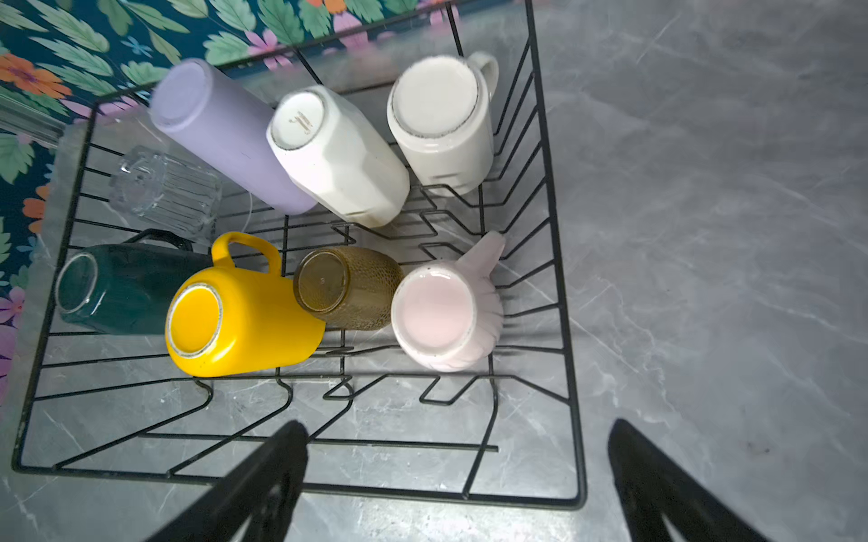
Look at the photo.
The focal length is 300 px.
the dish rack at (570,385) separation from fingertips - 4.1 inches
end effector to the leaning pink mug axial - 3.3 inches
